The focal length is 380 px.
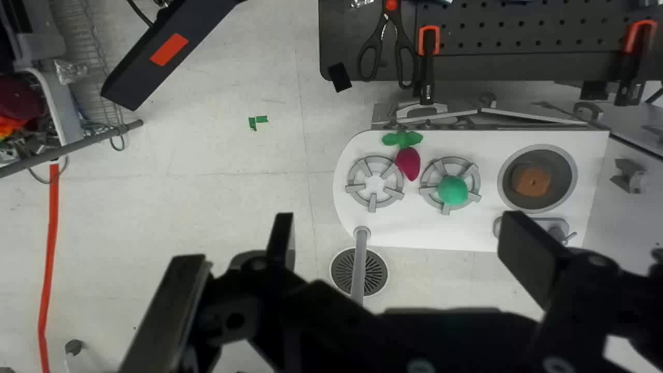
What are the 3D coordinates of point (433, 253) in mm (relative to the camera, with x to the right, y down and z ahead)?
(408, 266, 1530)

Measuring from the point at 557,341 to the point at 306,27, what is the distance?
1.341 m

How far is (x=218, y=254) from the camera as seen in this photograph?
1.717m

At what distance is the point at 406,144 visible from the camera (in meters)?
0.872

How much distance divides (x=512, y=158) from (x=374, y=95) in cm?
59.7

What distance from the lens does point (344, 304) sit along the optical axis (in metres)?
0.090

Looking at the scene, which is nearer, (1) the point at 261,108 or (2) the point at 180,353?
(2) the point at 180,353

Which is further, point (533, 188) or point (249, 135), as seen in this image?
point (249, 135)

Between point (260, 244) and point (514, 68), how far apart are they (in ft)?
4.323

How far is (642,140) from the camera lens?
0.735 m

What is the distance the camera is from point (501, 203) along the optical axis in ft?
2.933

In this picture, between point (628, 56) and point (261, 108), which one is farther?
point (261, 108)

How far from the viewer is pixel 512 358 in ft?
0.267

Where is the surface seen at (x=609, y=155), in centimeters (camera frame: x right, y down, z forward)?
(59.5, -7.0, 81.6)

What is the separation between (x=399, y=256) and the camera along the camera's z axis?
1.557 m

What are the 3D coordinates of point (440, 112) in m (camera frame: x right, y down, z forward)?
(0.274, -0.191, 0.963)

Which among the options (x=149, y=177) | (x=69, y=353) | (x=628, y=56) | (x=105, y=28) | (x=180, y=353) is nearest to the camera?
(x=180, y=353)

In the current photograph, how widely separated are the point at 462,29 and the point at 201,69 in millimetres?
1112

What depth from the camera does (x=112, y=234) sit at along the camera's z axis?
5.822 ft

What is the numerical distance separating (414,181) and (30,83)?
1.290m

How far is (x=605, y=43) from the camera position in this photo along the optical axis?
0.517m

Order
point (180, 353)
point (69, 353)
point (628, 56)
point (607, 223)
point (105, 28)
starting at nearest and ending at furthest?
point (180, 353), point (628, 56), point (607, 223), point (105, 28), point (69, 353)

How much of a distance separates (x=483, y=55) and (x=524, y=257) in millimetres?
483
